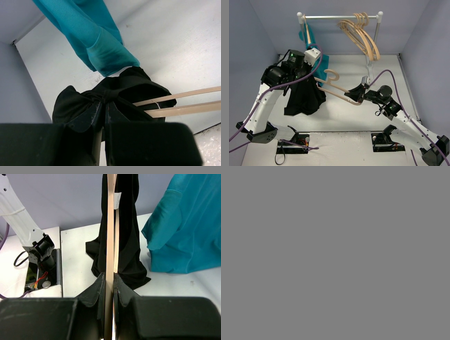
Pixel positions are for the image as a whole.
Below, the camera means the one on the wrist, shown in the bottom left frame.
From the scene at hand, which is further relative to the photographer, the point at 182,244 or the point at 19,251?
the point at 19,251

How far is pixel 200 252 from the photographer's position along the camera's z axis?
52.7 centimetres

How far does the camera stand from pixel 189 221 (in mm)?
467

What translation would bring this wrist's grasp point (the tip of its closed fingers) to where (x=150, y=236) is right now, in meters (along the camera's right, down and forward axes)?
(0.106, -0.071, 0.201)

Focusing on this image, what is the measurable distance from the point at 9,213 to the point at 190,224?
0.566 metres

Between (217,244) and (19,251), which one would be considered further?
(19,251)

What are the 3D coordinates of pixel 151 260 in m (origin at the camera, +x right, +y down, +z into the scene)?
(0.155, 0.014, 0.506)

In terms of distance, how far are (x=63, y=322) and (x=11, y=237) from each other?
2.797ft

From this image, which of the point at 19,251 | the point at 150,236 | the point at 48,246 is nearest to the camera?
the point at 150,236

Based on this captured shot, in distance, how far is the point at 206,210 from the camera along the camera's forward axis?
17.51 inches

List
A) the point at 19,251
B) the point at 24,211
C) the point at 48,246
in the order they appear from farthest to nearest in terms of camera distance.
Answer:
the point at 19,251 > the point at 48,246 > the point at 24,211

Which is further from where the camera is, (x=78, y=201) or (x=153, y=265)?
(x=78, y=201)

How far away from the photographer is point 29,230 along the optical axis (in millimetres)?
403

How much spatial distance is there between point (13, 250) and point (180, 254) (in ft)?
2.401

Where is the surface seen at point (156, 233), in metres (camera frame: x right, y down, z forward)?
(0.115, -0.055, 0.332)

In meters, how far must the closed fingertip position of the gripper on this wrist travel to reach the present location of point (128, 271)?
0.268

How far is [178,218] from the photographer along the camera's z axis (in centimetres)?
35.3

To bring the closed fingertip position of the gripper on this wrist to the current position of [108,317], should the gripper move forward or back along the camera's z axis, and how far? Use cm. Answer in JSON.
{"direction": "back", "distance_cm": 4.8}

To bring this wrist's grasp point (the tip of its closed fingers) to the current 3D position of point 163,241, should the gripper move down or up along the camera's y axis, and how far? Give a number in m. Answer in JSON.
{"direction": "up", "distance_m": 0.061}

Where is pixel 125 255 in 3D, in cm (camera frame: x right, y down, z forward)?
(4.1, -0.3, 34.4)

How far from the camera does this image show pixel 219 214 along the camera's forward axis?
1.542ft

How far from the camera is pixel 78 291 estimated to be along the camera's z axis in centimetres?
46.8

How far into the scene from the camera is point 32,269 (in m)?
0.547

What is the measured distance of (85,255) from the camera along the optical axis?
59.1 cm

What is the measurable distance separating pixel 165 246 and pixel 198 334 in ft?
1.773

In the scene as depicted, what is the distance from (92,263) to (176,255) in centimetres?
33.1

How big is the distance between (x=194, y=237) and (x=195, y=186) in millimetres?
266
